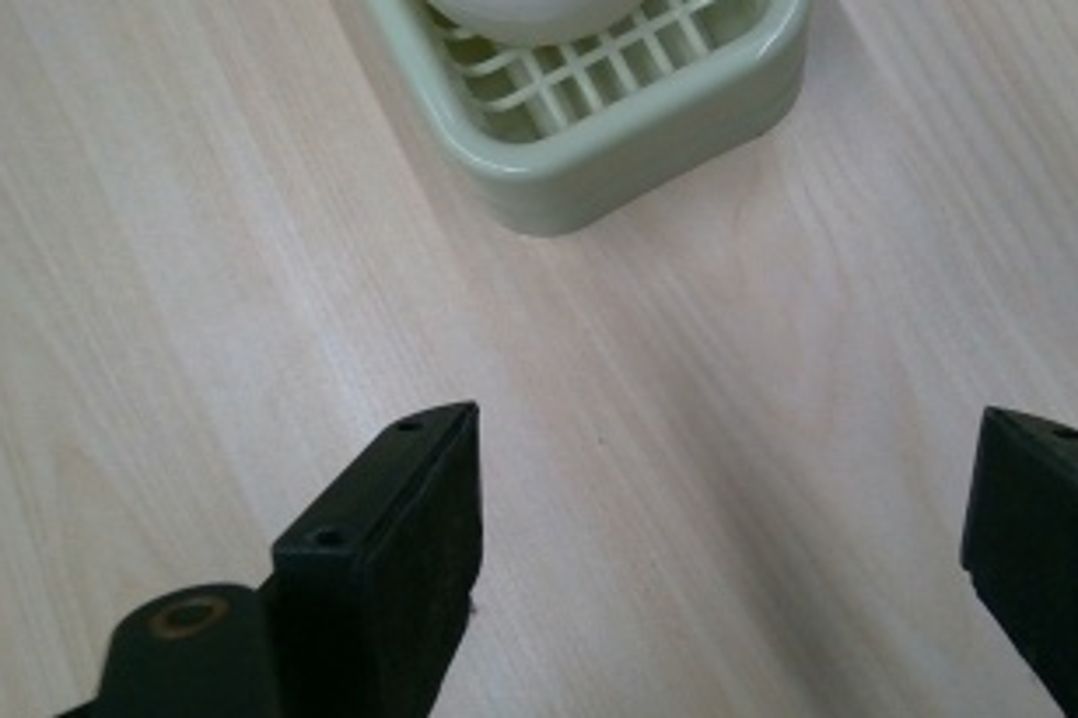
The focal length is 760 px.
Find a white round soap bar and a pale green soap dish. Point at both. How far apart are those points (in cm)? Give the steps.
White round soap bar: at (519, 19), depth: about 15.2 cm
Pale green soap dish: at (572, 124), depth: about 16.7 cm
Offset across the image: about 1.8 cm
Depth offset = 16.7 - 15.2 = 1.5 cm
Total distance = sqrt(offset across the image^2 + depth offset^2) = sqrt(1.8^2 + 1.5^2) = 2.3 cm
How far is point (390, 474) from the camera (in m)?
0.080
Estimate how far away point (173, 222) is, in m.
0.191
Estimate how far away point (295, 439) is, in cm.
18.5
